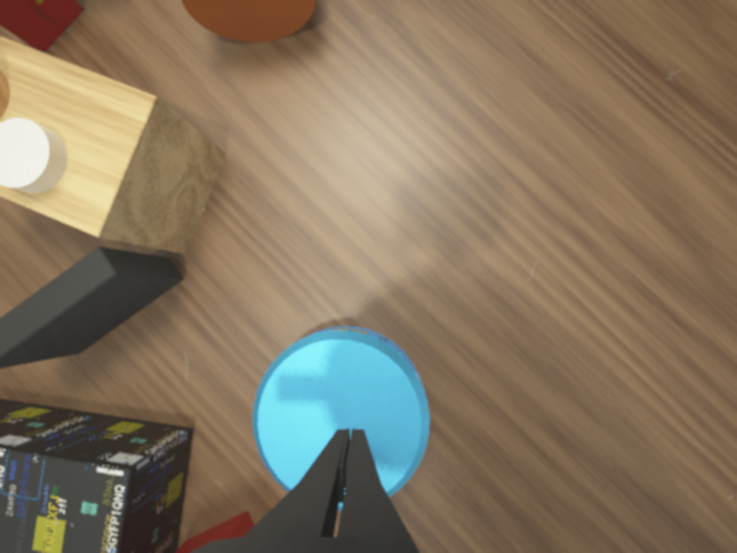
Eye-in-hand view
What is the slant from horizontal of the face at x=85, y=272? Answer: 0 degrees
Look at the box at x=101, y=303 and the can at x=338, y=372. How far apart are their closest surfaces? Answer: 0.073 meters
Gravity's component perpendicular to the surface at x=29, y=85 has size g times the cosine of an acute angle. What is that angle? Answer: 0 degrees
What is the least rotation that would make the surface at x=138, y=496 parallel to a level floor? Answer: 90 degrees
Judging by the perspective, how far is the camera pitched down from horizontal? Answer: 86 degrees
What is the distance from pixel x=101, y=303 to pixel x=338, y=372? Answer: 0.117 meters
